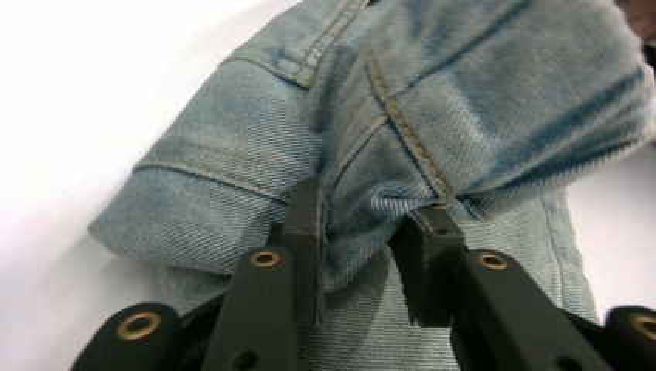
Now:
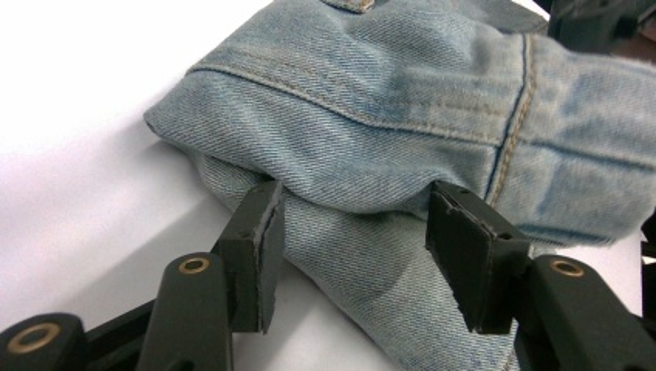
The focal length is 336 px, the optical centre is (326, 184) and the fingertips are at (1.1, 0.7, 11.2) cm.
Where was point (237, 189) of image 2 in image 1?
[199, 295]
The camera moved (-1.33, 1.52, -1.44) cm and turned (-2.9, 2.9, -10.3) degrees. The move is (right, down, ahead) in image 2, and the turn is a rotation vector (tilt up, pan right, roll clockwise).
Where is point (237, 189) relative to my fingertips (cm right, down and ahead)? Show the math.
In image 1: (199, 295)
Lens distortion: small
Without the rotation = (199, 295) rotated by (2.9, -2.9, 10.3) degrees = (165, 253)
Shift in x = 165 - 237 = -72 px
Pixels from centre = 165 - 326 = -161 px
Depth = (focal length × move right - pixels from centre × move ahead) / shift = (336 × (-1.33) - (-161) × (-1.44)) / (-72) = (-446.88 - 231.84) / (-72) = -678.72 / (-72) = 9.4 cm
Right of the camera = (x - centre x) × depth / focal length = (237 - 326) × 9.4 / 336 = -2.5 cm
Down from the camera = (y - centre y) × depth / focal length = (189 - 184) × 9.4 / 336 = 0.1 cm
From the fingertips = (right, down, depth) - fingertips = (-2.5, 0.1, 9.4) - (1.1, 0.7, 11.2) = (-3.6, -0.6, -1.8) cm
Between the fingers? maybe
